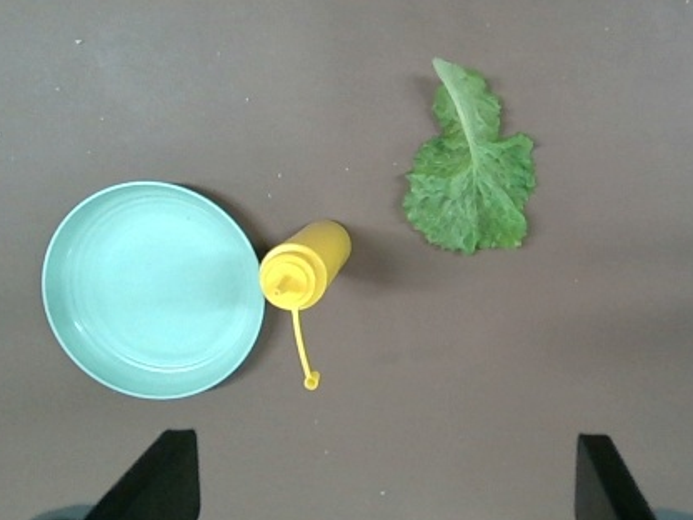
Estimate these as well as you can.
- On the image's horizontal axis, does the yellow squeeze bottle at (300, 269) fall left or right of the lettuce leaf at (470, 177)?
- Left
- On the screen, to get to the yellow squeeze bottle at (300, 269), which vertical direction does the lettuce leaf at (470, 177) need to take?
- Down
